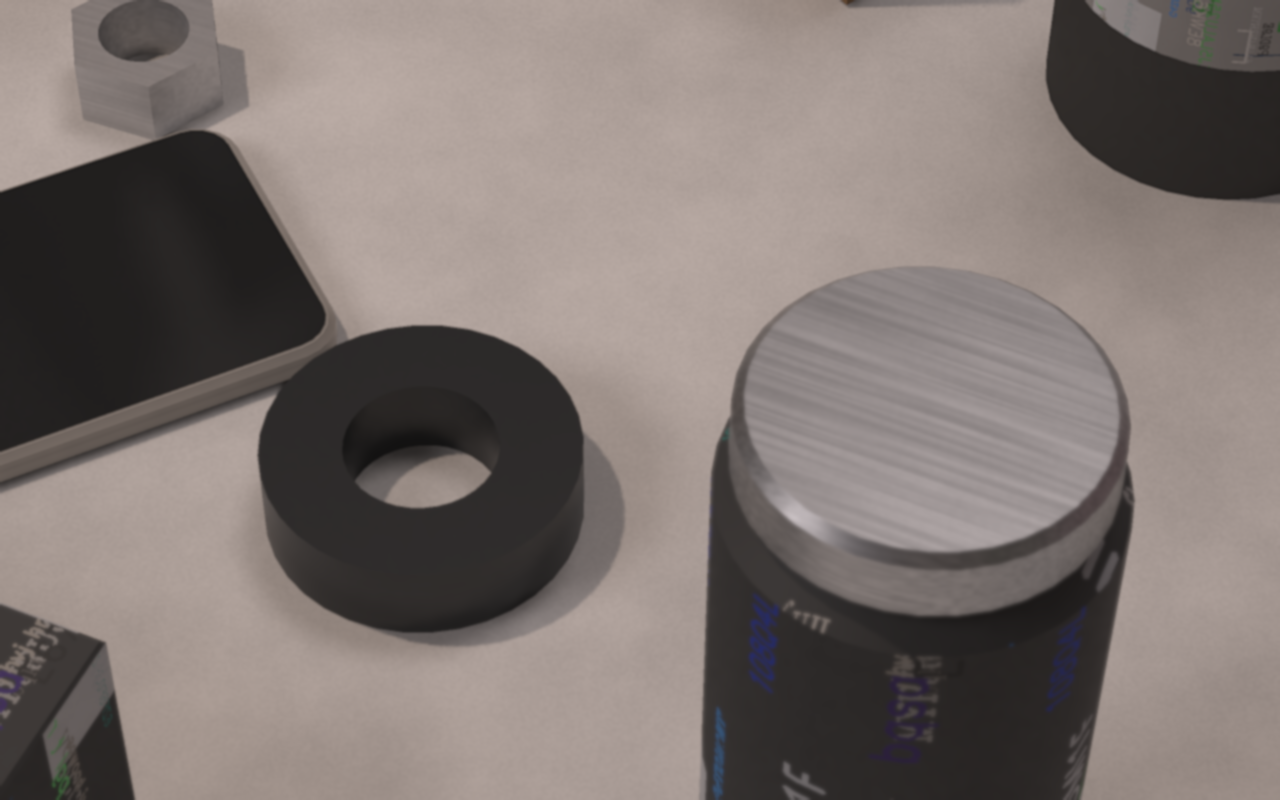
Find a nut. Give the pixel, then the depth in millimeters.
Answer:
(149,84), 762 millimeters

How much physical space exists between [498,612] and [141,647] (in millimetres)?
72

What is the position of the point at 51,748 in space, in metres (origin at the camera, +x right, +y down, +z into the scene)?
(-0.102, 0.060, 0.592)

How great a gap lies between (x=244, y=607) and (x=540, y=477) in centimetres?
6.5

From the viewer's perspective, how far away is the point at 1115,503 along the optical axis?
20.52 inches

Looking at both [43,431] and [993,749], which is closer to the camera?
[993,749]

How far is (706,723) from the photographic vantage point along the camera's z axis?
1.894ft

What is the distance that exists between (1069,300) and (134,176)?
208mm

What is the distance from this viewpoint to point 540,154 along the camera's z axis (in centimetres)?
77.2

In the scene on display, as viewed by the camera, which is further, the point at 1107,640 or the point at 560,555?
the point at 560,555

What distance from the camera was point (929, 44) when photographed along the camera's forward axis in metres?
0.797

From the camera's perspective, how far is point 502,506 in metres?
0.681

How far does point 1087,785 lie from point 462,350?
0.516 feet

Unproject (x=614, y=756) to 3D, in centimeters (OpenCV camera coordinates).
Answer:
(-0.5, 6.9, 66.5)

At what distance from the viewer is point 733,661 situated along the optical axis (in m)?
0.546

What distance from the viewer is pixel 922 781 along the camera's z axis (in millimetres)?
541

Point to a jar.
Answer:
(914, 547)

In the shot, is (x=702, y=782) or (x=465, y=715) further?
(x=465, y=715)

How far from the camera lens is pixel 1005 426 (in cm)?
52.0
